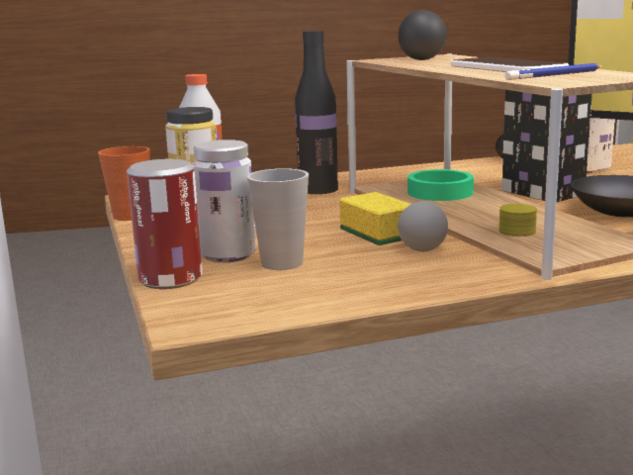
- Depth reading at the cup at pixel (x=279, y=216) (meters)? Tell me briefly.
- The cup at pixel (x=279, y=216) sits 0.833 m from the camera.
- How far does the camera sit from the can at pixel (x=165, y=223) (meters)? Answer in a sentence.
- In this image, the depth of the can at pixel (x=165, y=223) is roughly 0.790 m.
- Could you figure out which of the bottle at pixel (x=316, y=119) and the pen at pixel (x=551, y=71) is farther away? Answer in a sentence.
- Given the bottle at pixel (x=316, y=119) and the pen at pixel (x=551, y=71), the farther one from the lens is the bottle.
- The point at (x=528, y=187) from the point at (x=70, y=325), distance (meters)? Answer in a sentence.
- In the real scene, the point at (x=528, y=187) and the point at (x=70, y=325) are separated by 1.826 m, point to point.
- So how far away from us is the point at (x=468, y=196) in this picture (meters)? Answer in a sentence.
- The z-distance from the camera to the point at (x=468, y=196) is 1.099 m.
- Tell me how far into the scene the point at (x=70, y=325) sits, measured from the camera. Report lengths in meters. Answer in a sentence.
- The photo places the point at (x=70, y=325) at a depth of 2.551 m.
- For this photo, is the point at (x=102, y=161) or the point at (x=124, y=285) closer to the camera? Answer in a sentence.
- Between the point at (x=102, y=161) and the point at (x=124, y=285), the one more in the foreground is the point at (x=102, y=161).
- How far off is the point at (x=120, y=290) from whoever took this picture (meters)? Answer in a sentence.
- The point at (x=120, y=290) has a depth from the camera of 2.837 m.
